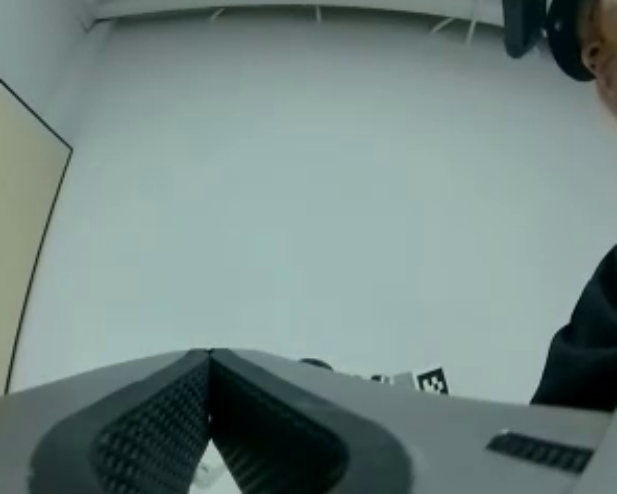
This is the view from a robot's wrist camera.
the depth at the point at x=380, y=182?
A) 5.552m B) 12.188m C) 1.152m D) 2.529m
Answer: C
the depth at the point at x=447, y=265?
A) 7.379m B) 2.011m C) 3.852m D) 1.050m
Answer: D
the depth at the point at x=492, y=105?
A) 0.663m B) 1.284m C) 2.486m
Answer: B
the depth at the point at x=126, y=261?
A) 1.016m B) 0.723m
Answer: A
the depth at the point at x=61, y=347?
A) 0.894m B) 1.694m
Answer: A
